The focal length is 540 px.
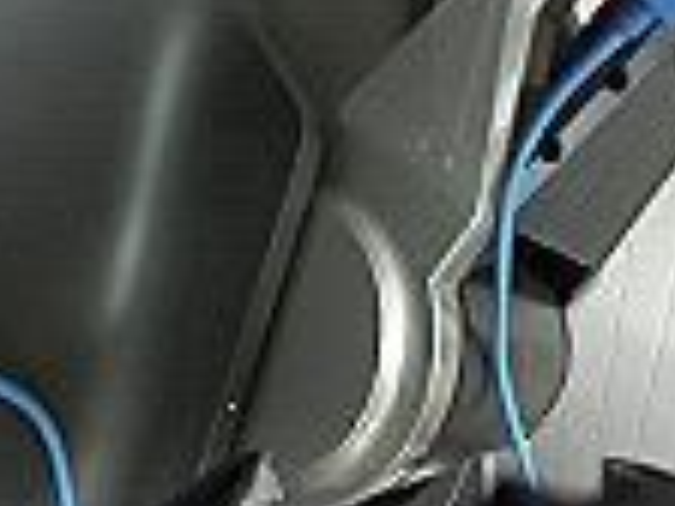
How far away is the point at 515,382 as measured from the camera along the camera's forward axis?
0.755 feet

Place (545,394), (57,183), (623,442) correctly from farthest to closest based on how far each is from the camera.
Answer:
(623,442), (545,394), (57,183)

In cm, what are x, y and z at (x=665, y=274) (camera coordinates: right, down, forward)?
(56.3, 3.7, 93.7)

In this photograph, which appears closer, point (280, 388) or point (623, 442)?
point (280, 388)

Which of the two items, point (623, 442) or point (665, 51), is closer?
point (665, 51)

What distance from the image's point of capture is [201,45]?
19.6cm

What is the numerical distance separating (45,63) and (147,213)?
55 millimetres

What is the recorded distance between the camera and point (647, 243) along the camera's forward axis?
93.2cm

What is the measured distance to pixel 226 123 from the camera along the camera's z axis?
193mm

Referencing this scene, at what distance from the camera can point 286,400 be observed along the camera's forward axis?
0.186m

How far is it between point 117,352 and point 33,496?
0.053 metres

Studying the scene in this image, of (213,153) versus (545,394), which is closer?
(213,153)

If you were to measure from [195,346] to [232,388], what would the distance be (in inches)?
0.78

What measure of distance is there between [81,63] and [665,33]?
18.0 cm

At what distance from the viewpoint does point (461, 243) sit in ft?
0.560

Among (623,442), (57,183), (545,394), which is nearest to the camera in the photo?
(57,183)

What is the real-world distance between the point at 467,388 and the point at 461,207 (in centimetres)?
6.2

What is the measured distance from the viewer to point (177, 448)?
0.187 m

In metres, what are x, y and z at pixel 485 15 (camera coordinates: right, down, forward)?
(0.051, -0.083, 0.191)

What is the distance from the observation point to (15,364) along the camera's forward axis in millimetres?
162

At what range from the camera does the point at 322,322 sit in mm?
183

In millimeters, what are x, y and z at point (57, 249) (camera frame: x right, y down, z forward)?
(-88, -1, 168)

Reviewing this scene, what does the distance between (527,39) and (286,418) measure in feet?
0.503
